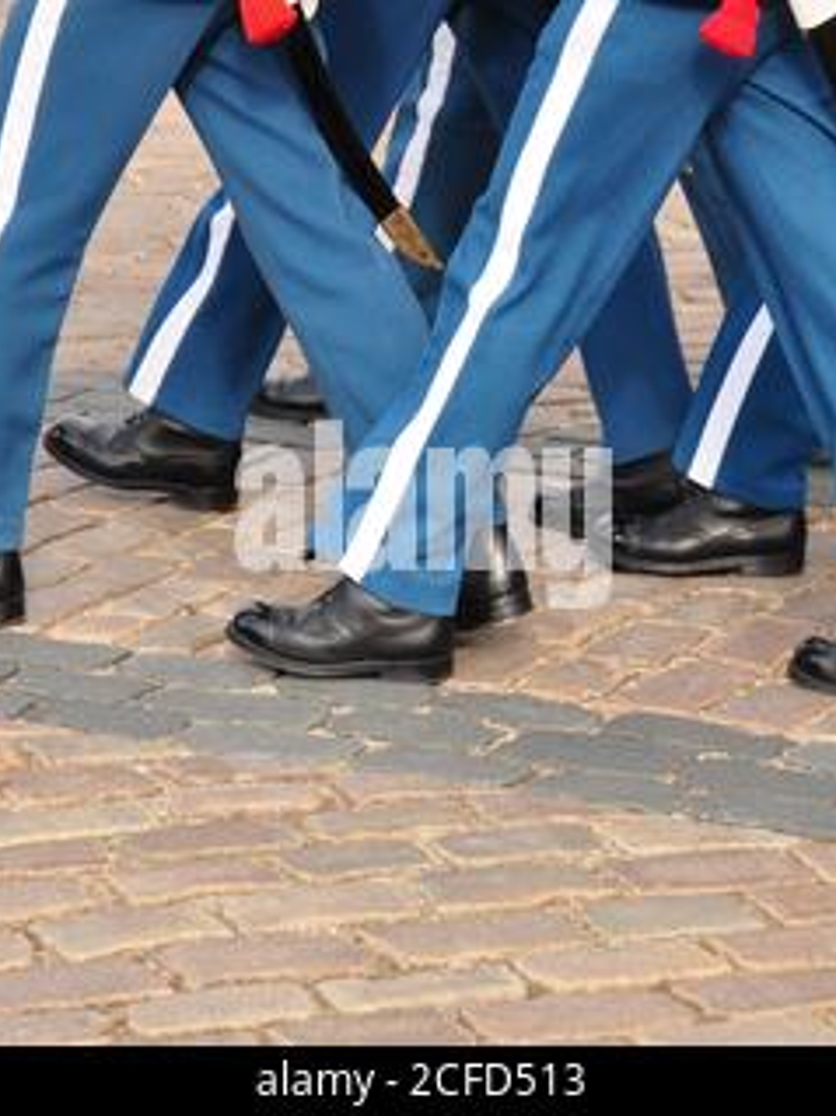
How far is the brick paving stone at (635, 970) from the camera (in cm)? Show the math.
Edges: (523, 975), (722, 957)
Actual span ≈ 22.8 cm
Span in pixels = √((722 − 523)² + (975 − 957)²) = 200 px
Focal length ≈ 8120 px
Distance = focal length × actual span ÷ span in pixels = 8120 × 22.8 ÷ 200 = 925.7 cm
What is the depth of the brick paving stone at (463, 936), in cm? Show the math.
Edges: (372, 947), (582, 928)
Actual span ≈ 24.4 cm
Span in pixels = √((582 − 372)² + (947 − 928)²) = 211 px
Distance = focal length × actual span ÷ span in pixels = 8120 × 24.4 ÷ 211 = 939.0 cm
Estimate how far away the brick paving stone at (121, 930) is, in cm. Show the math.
Edges: (43, 945), (211, 915)
Actual span ≈ 19.7 cm
Span in pixels = √((211 − 43)² + (945 − 915)²) = 171 px
Distance = focal length × actual span ÷ span in pixels = 8120 × 19.7 ÷ 171 = 935.5 cm
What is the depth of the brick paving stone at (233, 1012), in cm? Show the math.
Edges: (126, 1016), (315, 1002)
Actual span ≈ 20.7 cm
Span in pixels = √((315 − 126)² + (1016 − 1002)²) = 190 px
Distance = focal length × actual span ÷ span in pixels = 8120 × 20.7 ÷ 190 = 884.7 cm
